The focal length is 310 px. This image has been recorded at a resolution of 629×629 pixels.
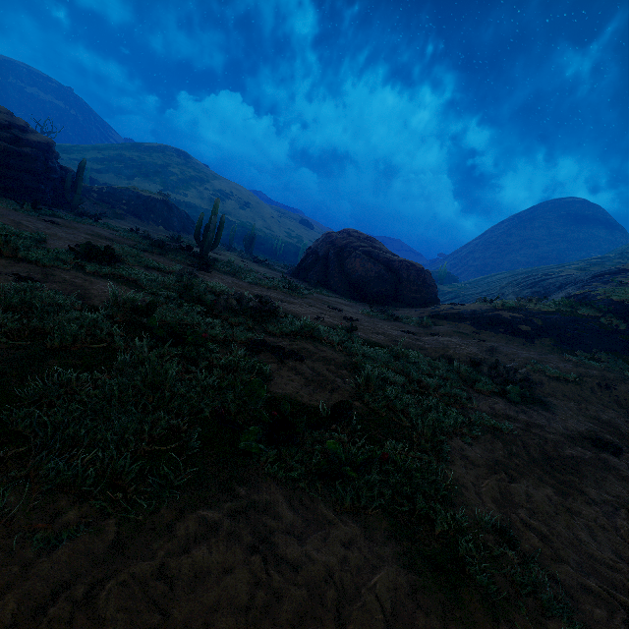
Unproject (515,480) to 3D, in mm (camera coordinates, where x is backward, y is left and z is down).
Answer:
(-3408, -2178, 1795)

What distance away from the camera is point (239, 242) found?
58906 millimetres

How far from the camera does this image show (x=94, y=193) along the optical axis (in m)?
30.5

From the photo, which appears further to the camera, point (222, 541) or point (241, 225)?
point (241, 225)

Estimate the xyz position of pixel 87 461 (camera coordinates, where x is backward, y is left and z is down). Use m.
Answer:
(-1.96, 1.41, 0.91)

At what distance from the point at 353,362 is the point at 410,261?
1485cm

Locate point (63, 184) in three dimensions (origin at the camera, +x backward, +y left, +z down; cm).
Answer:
(-2241, 1789, -928)

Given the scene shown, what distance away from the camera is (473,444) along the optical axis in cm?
398

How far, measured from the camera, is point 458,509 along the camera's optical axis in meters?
2.62

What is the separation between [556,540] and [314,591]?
2294 millimetres

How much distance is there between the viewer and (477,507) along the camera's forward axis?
107 inches

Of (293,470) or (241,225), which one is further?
(241,225)

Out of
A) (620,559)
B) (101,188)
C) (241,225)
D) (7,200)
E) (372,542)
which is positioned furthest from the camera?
(241,225)

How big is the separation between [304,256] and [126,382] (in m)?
22.1

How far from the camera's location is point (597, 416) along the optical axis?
23.1ft

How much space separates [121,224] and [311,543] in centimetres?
2727

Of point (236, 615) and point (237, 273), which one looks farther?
point (237, 273)

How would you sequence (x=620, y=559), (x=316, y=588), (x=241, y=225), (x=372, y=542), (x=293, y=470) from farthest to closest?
(x=241, y=225) → (x=620, y=559) → (x=293, y=470) → (x=372, y=542) → (x=316, y=588)

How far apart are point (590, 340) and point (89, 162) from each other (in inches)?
3123

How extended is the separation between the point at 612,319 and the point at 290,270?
62.0 feet

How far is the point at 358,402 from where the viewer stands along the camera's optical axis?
412 centimetres

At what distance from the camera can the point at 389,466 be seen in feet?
8.84

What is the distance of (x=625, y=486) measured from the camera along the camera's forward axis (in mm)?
4090
